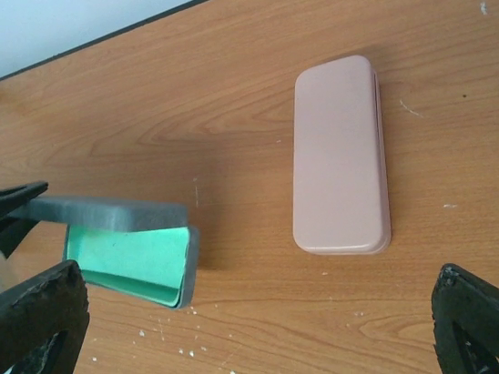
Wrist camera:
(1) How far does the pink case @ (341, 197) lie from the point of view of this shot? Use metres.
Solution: 0.266 m
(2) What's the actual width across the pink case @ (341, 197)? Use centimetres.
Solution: 7.0 cm
